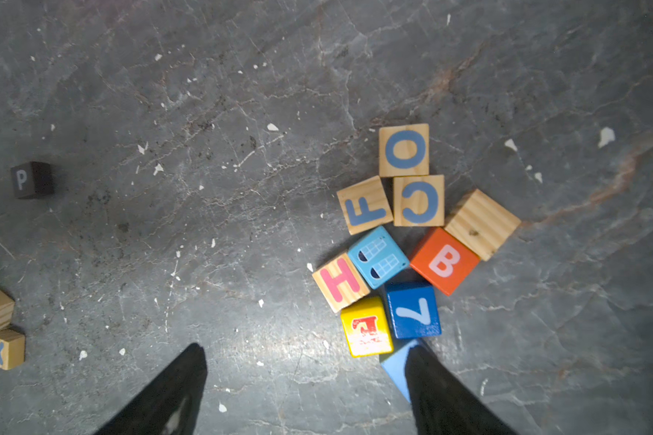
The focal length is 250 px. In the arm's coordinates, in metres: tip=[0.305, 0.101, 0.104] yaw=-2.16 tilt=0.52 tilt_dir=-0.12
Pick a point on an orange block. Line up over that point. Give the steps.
Orange block: at (441, 258)
Spot straight below the gripper: (339, 291)
Offset right in the picture ≈ 0.064 m
Offset up in the picture ≈ 0.025 m
Picture right, in the arm's axes = (cos(yaw), sin(yaw)) = (cos(-2.16), sin(-2.16)) = (-0.556, -0.831)
Picture up, in the arm's axes = (-sin(yaw), cos(yaw)) = (0.831, -0.556)
Move = offset right × picture right + offset up × picture up = 0.064 × (-0.556, -0.831) + 0.025 × (0.831, -0.556) = (-0.015, -0.067) m
Target = tip + move = (0.305, 0.101) + (-0.015, -0.067) = (0.290, 0.034) m
Length of the move = √((-0.015)² + (-0.067)²) = 0.069 m
Lined up already (within 0.02 m)? 0.069 ≥ 0.02, so no
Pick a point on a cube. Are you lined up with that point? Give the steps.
Cube: at (365, 323)
Spot straight below the gripper: (339, 291)
Offset right in the picture ≈ 0.018 m
Offset up in the picture ≈ -0.017 m
Picture right, in the arm's axes = (cos(yaw), sin(yaw)) = (cos(-2.16), sin(-2.16)) = (-0.556, -0.831)
Picture up, in the arm's axes = (-sin(yaw), cos(yaw)) = (0.831, -0.556)
Move = offset right × picture right + offset up × picture up = 0.018 × (-0.556, -0.831) + (-0.017) × (0.831, -0.556) = (-0.024, -0.006) m
Target = tip + move = (0.305, 0.101) + (-0.024, -0.006) = (0.281, 0.095) m
Length of the move = √((-0.024)² + (-0.006)²) = 0.025 m
Lined up (within 0.02 m)? 0.025 ≥ 0.02, so no
